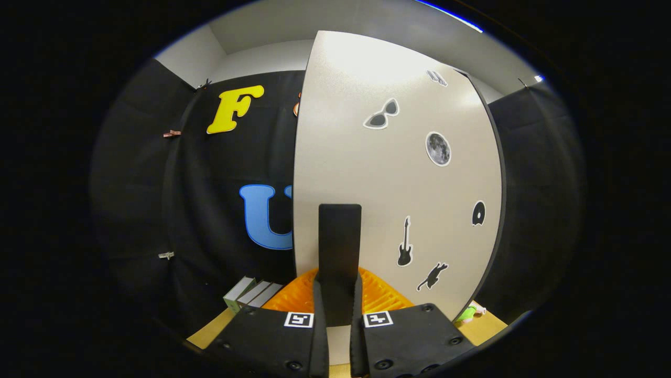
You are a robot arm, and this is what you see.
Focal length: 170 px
Comparing the point at <453, 247> with the point at <244, 231>, the nearer to the camera is the point at <453, 247>.
Comparing the point at <459, 241> with the point at <215, 294>, the nearer to the camera is the point at <459, 241>.
From the viewpoint of this photo, the point at <237, 239> is 61 centimeters away.
The estimated distance from the point at <459, 241> to the point at <228, 177> is 78 centimeters.
